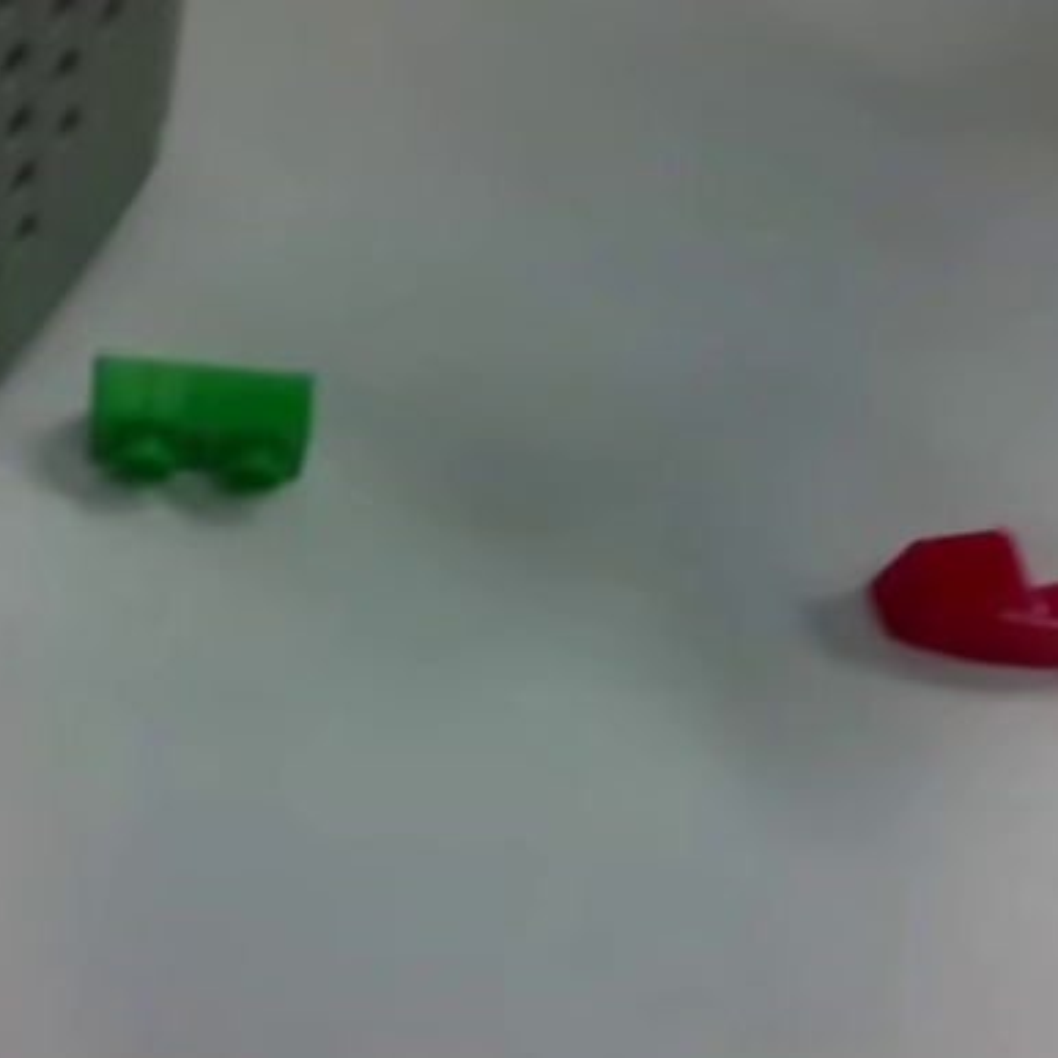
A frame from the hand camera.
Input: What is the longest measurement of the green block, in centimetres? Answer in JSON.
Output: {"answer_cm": 3.0}
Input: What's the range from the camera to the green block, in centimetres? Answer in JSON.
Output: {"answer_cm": 23.3}
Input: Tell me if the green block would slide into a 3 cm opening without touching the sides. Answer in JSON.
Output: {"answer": true}
